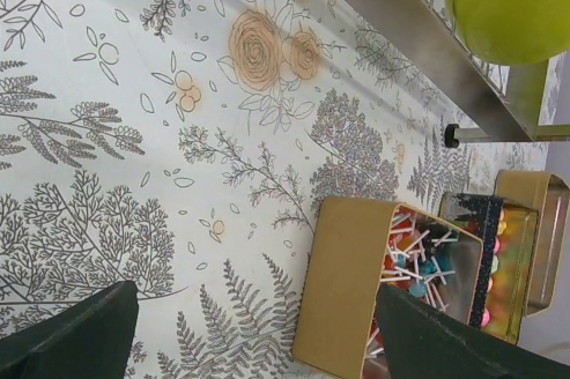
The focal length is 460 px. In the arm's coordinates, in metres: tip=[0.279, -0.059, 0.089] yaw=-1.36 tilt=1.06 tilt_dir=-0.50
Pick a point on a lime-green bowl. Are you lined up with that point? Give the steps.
Lime-green bowl: at (519, 9)
Going straight down, the gripper lands at: (131, 262)
Offset right in the image ≈ 0.198 m
Offset up in the image ≈ 0.131 m
Image right, in the arm's axes = (cos(yaw), sin(yaw)) = (cos(-1.36), sin(-1.36)) = (0.209, -0.978)
Image up, in the arm's axes = (-sin(yaw), cos(yaw)) = (0.978, 0.209)
Move = offset right × image right + offset up × image up = 0.198 × (0.209, -0.978) + 0.131 × (0.978, 0.209) = (0.170, -0.166) m
Target = tip + move = (0.279, -0.059) + (0.170, -0.166) = (0.449, -0.225) m
Distance to move = √(0.170² + (-0.166)²) = 0.238 m
Lined up (within 0.02 m)? 0.238 ≥ 0.02, so no
